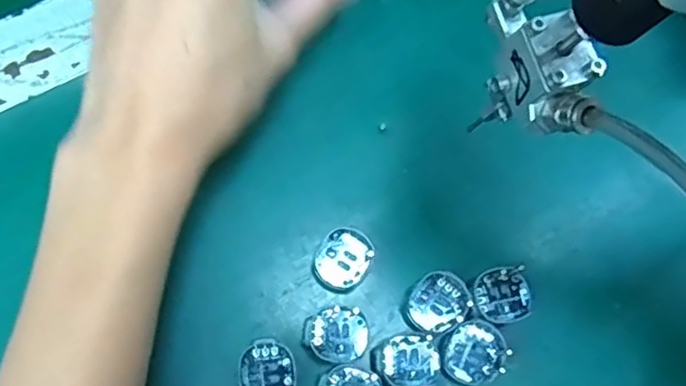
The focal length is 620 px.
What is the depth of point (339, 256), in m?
0.28
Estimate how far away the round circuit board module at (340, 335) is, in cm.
27.2
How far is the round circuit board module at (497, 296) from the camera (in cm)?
27.8
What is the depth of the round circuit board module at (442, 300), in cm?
27.9
